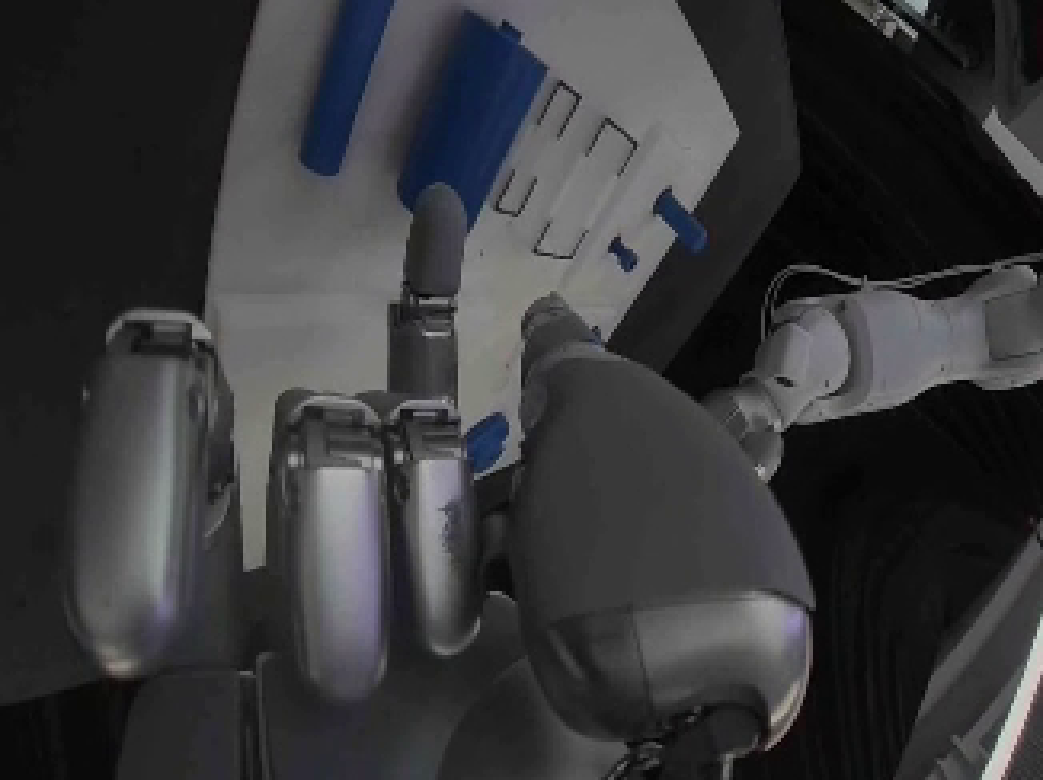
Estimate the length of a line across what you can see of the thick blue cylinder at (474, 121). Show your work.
Actual size ≈ 3.0 cm
Endpoints: (430, 104), (513, 137)
Apparent size = √((513 - 430)² + (137 - 104)²) = 89 px
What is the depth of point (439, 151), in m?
0.14
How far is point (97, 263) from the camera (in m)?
0.11
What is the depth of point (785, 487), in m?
0.91
